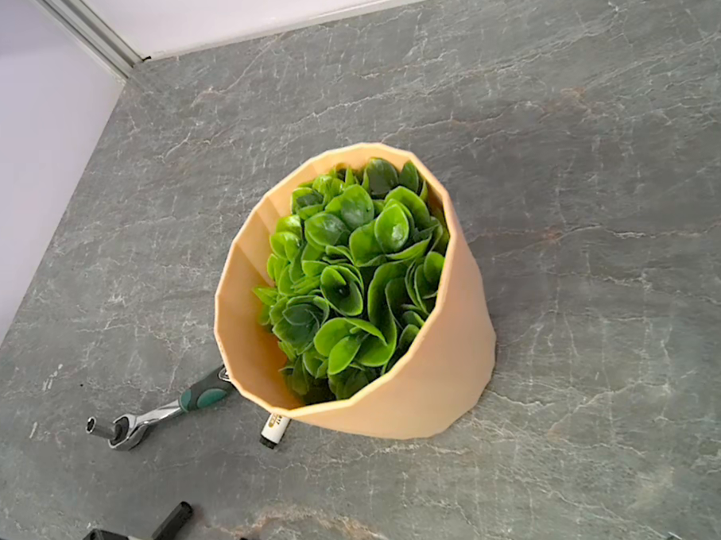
[INFO] distance from camera to the surface at 337,50: 0.539 meters
[INFO] measured depth of the surface at 112,86: 0.787 meters
[INFO] camera distance difference the surface at 192,442 vs the surface at 242,284: 0.114 meters
[INFO] depth offset the surface at 48,48 relative to the surface at 51,433: 0.193 meters
[INFO] the surface at 56,179 distance from lens: 0.725 meters
